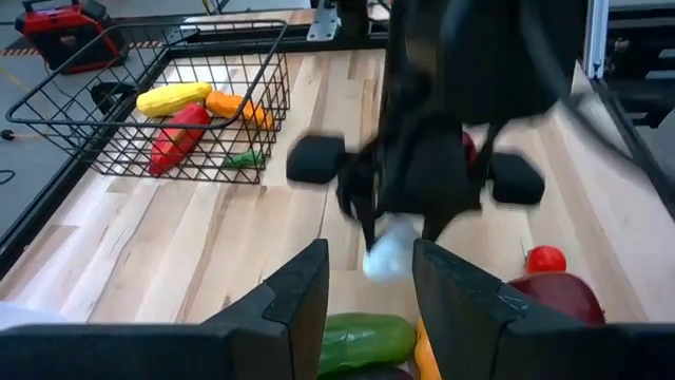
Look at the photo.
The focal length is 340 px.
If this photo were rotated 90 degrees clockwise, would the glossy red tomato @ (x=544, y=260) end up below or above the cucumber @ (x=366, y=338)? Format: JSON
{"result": "below"}

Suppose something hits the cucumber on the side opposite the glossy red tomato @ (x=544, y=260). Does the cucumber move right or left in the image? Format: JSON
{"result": "right"}

